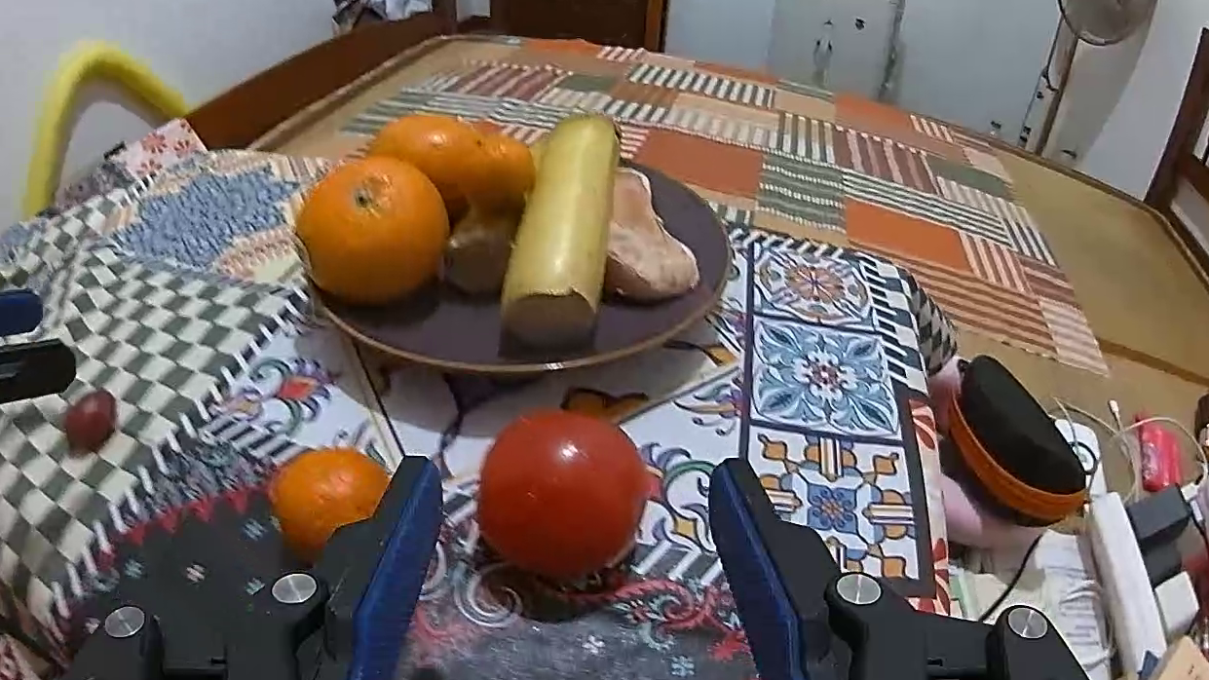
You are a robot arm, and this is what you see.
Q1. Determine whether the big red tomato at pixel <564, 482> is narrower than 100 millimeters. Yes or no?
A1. Yes

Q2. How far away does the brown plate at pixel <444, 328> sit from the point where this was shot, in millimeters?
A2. Close to 240 millimeters.

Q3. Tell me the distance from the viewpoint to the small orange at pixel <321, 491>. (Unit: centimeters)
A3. That's 15.3 centimeters.

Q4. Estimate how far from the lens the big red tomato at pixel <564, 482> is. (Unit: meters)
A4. I'd estimate 0.153 meters.

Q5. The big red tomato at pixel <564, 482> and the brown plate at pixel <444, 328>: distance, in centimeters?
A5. Just about 10.7 centimeters.

